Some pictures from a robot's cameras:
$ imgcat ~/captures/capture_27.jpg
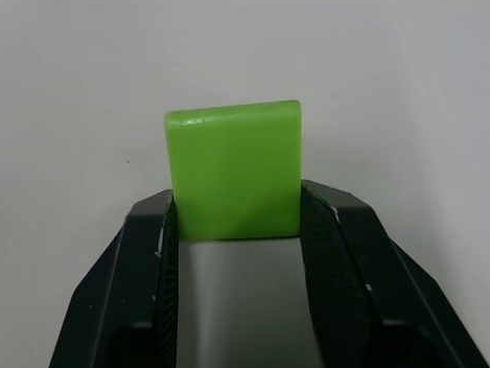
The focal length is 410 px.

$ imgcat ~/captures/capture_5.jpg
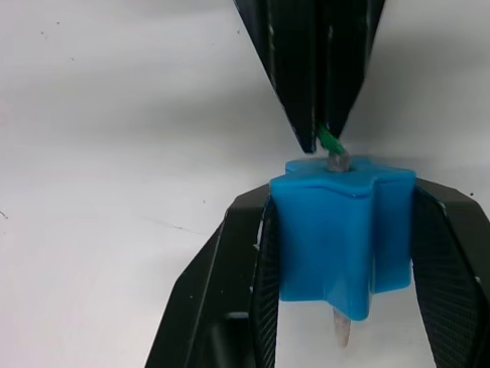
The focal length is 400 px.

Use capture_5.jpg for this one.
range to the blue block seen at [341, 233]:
7.9 cm
